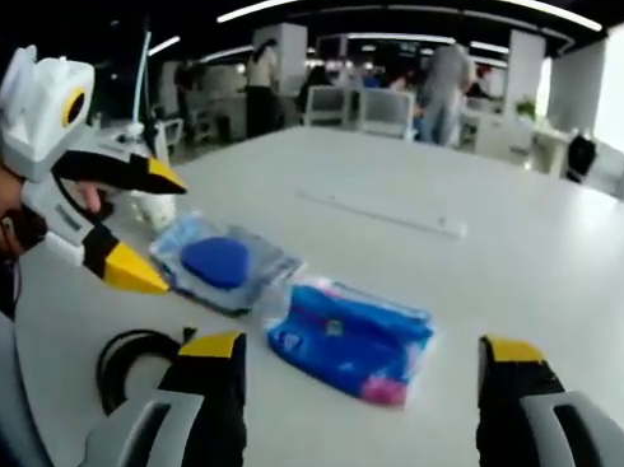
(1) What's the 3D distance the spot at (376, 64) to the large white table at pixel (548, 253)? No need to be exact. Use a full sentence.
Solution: The vector from the spot at (376, 64) to the large white table at pixel (548, 253) has a length of 3381 millimetres.
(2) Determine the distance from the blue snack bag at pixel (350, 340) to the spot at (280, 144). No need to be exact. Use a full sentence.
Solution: The segment joining the blue snack bag at pixel (350, 340) and the spot at (280, 144) has a length of 745 millimetres.
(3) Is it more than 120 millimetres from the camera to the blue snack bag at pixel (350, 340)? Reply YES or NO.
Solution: YES
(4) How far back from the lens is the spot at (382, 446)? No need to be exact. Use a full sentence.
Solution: The spot at (382, 446) has a depth from the camera of 147 millimetres.
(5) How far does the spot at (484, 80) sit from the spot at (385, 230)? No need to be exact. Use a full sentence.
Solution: Between the spot at (385, 230) and the spot at (484, 80), the distance is 5627 millimetres.
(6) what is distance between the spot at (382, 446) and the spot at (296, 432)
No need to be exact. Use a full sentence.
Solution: The 3D distance between the spot at (382, 446) and the spot at (296, 432) comes to 64 millimetres.
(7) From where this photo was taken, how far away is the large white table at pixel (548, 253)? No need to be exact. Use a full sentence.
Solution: The depth at the large white table at pixel (548, 253) is 308 millimetres.
